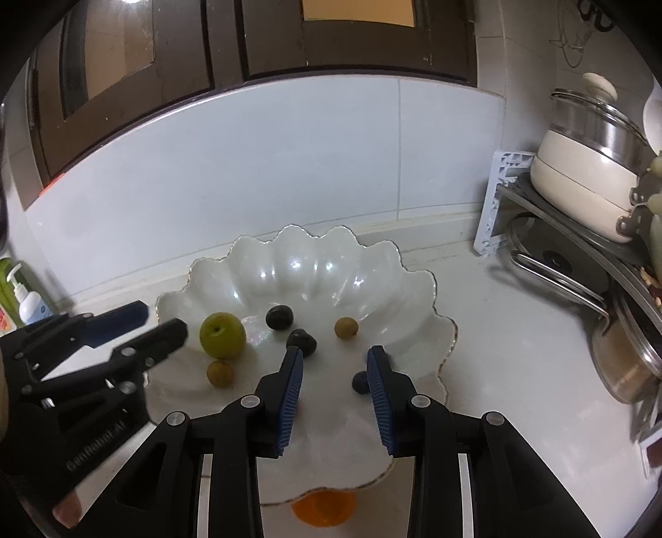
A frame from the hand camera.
In camera coordinates, the longan at 220,373 has a depth of 8.4 in.
The depth of the white scalloped plate at 310,257 is 12.0 in.
The z-distance from the camera to the green apple at 222,335 is 8.7 in.
The depth at the spot at pixel 424,247 is 14.8 in.
Measured in 3D, the distance from the longan at 220,373 to the spot at pixel 124,268 is 9.7 in.
Between the spot at pixel 124,268 and the spot at pixel 438,100, the lens is nearest to the spot at pixel 438,100.
The picture puts the spot at pixel 492,318 at a depth of 10.6 in.
